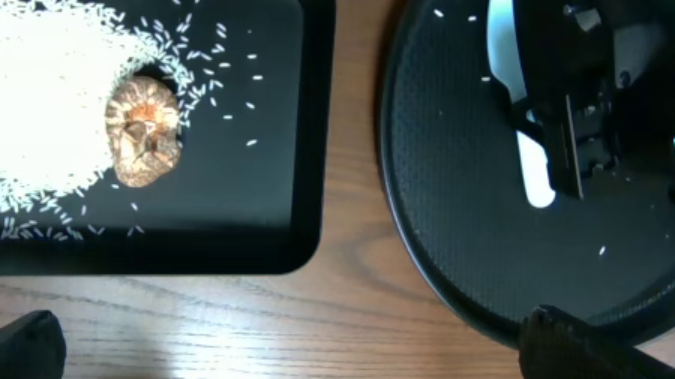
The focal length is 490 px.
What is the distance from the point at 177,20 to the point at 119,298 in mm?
181

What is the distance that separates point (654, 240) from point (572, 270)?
3.18 inches

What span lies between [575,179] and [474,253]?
0.124 meters

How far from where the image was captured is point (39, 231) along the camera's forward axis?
0.283 m

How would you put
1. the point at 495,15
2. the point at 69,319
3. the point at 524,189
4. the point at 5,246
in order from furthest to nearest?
the point at 524,189 → the point at 495,15 → the point at 69,319 → the point at 5,246

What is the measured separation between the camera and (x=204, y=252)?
1.036ft

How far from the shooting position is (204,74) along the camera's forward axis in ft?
0.981

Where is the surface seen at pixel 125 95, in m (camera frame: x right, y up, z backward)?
(-0.122, 0.054, -0.267)

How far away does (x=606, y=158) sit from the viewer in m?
0.274

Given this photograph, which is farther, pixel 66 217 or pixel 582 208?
pixel 582 208

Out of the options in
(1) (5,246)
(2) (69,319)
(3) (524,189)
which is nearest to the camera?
(1) (5,246)

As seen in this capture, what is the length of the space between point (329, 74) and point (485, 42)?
0.414 feet

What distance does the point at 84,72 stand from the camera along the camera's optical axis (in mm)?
277

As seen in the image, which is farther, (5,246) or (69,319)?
(69,319)

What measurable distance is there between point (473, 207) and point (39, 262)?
293mm

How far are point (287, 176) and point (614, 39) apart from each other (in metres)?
0.199

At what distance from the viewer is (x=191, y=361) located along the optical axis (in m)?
0.326

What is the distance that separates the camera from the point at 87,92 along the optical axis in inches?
10.98

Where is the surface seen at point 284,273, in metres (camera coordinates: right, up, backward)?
(-0.034, -0.053, -0.309)

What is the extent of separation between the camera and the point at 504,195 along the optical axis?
1.242 ft

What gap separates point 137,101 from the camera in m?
0.270

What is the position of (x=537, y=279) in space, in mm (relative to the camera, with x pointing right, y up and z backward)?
(155, -70, -398)

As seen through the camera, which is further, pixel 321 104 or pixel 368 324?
pixel 368 324
